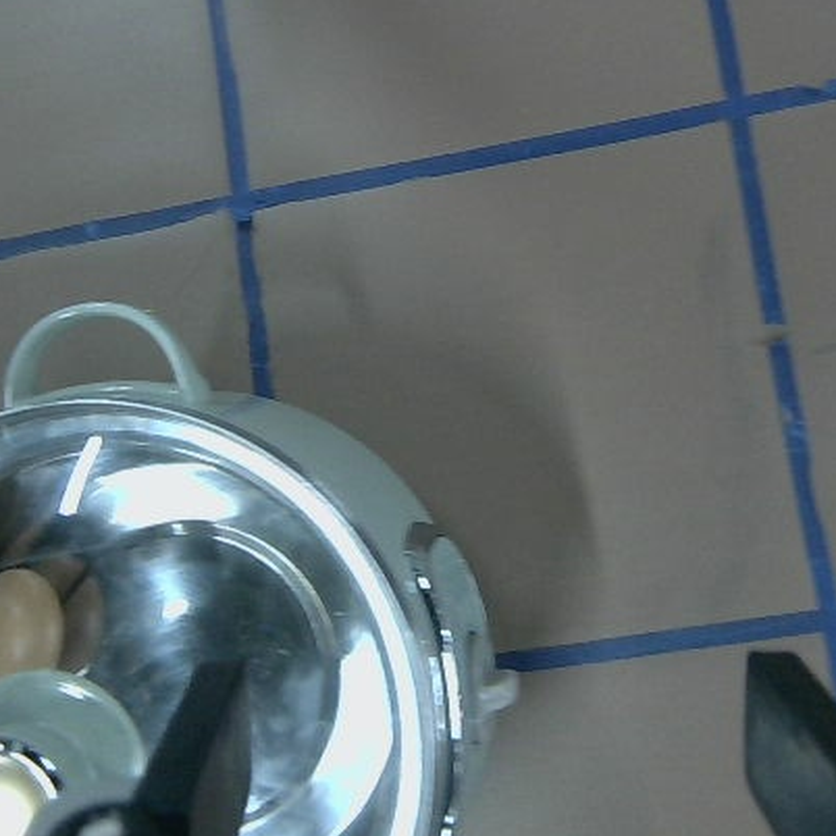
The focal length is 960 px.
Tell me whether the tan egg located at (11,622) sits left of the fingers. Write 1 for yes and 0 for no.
1
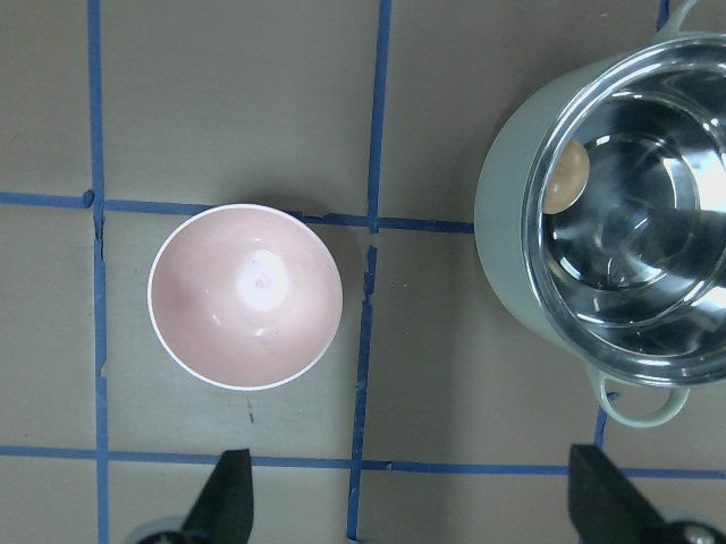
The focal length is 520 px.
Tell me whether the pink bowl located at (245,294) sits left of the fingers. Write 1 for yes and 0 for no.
1
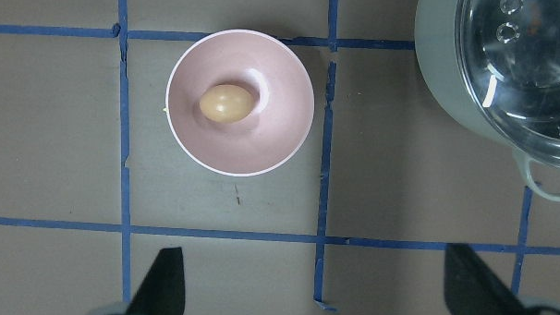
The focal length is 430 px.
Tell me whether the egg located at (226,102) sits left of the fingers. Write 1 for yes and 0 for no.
1
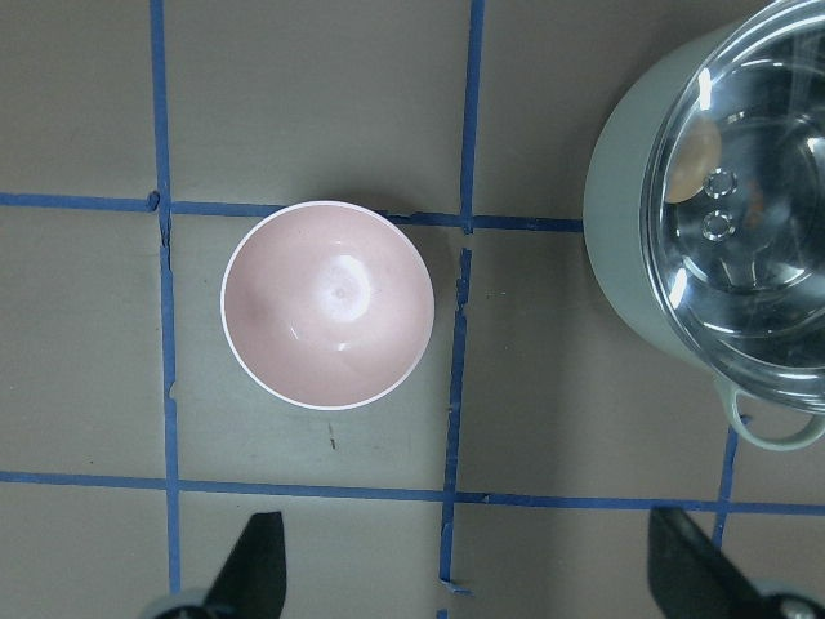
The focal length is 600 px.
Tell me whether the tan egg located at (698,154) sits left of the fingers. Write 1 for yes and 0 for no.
0
